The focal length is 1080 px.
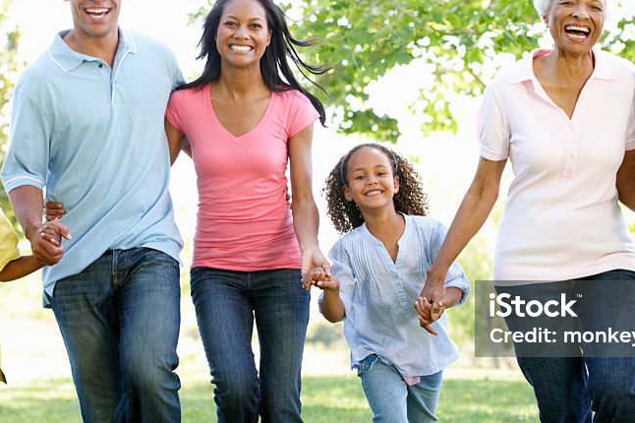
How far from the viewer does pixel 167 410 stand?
4.61 m

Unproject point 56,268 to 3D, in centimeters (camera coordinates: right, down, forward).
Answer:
(-114, 25, 481)

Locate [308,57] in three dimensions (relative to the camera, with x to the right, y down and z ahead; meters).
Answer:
(-0.08, -1.35, 9.48)

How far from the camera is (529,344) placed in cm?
448

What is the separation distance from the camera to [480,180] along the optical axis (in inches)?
186

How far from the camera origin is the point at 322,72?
5.30 metres

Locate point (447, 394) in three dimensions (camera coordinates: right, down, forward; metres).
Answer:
(1.60, 2.26, 13.25)

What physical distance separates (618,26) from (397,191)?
249 inches

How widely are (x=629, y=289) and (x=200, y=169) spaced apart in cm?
196

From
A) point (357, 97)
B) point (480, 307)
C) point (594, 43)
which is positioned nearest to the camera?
point (594, 43)

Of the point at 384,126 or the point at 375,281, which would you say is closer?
the point at 375,281

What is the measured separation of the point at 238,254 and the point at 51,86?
1102 mm

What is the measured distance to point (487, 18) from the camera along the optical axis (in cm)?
922

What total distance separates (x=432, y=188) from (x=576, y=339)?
34280 mm

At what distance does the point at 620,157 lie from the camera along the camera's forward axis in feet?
14.9

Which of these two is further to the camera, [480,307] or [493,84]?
[480,307]

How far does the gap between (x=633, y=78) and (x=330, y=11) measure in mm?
5404

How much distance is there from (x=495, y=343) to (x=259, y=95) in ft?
7.07

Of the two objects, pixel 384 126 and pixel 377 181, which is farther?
pixel 384 126

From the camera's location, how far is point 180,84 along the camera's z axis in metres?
5.20

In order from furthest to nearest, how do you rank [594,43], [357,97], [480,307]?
1. [357,97]
2. [480,307]
3. [594,43]

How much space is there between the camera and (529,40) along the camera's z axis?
29.3 ft

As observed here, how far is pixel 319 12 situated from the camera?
9826mm
